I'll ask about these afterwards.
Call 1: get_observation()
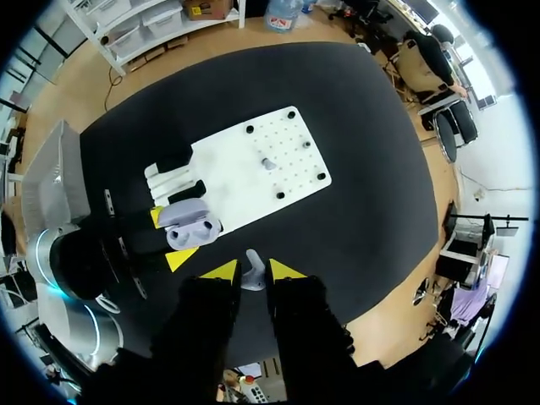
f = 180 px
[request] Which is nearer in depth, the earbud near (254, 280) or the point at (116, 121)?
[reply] earbud near (254, 280)
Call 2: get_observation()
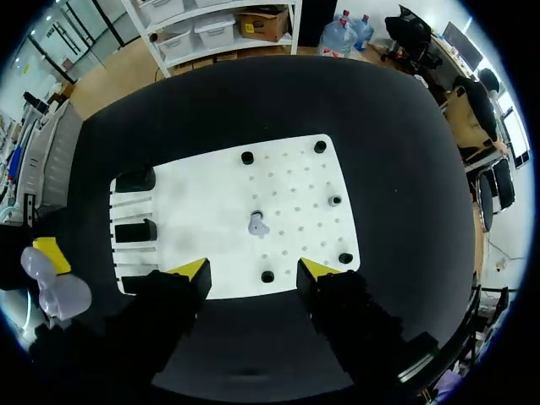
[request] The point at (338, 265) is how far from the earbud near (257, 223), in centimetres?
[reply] 9.9
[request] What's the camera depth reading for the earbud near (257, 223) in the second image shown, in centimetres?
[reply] 14.3
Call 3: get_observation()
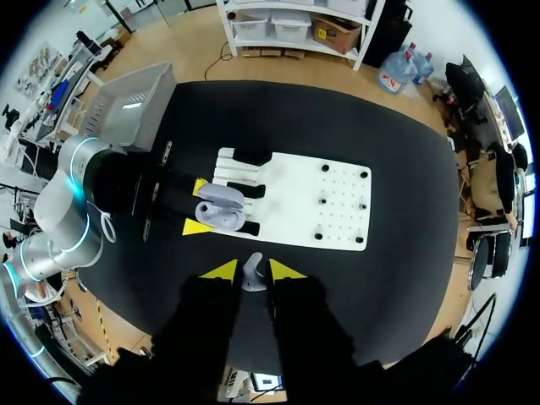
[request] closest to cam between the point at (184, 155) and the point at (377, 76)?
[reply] point at (184, 155)
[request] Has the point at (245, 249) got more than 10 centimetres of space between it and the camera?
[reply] yep
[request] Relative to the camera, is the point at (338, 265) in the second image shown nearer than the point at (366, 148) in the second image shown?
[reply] yep
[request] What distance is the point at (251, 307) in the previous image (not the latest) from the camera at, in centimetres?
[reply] 16.4
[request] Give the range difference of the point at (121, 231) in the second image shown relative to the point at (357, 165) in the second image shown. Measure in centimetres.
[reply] -4.9
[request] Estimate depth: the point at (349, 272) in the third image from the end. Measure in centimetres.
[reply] 32.2
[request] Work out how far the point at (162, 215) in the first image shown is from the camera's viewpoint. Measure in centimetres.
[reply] 12.8
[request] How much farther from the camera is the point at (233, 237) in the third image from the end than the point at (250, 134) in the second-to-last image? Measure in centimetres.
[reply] 8.7
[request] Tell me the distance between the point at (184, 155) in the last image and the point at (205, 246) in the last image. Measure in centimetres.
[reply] 18.7
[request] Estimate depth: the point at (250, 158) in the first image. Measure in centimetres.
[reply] 28.3
